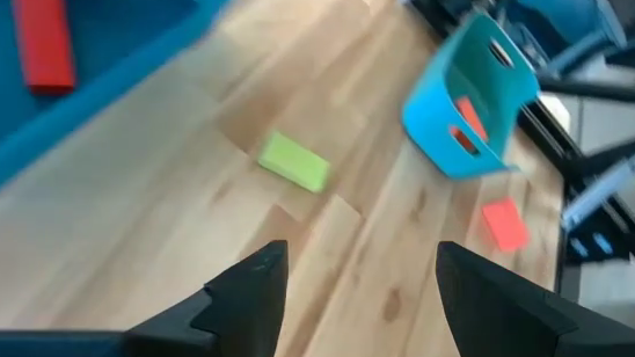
**If the image were wrongly displayed as its mirror image, which way would one look from the red oblong block at pixel (43, 33) to find the yellow-green block at pixel (292, 161), left or right?**
left

**Suppose someone mistakenly exchanged the positions of the yellow-green block at pixel (292, 161) and the red oblong block at pixel (43, 33). Would the red oblong block at pixel (43, 33) end up on the right or left of the yellow-green block at pixel (292, 161) from this camera's view?**
right

**In a selfie-style mirrored version of this photo, is the rectangular blue plastic tray at pixel (136, 21) on the right side?**
yes

